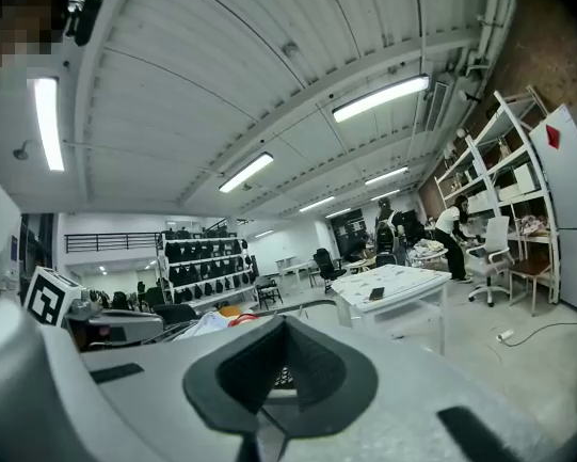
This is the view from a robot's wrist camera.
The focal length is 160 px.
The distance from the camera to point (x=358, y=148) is 310.2 cm.
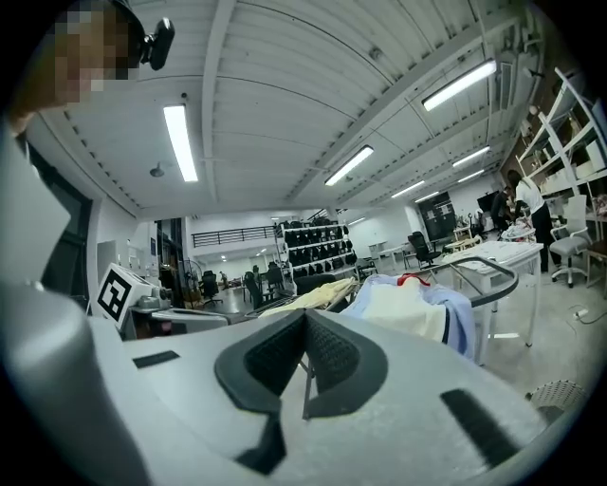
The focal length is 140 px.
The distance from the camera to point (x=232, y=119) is 135.6 cm.
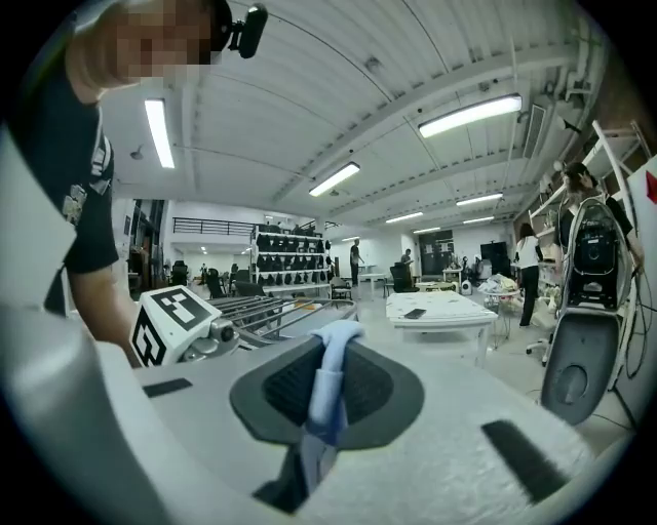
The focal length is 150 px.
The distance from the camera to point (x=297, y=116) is 151.3 cm.
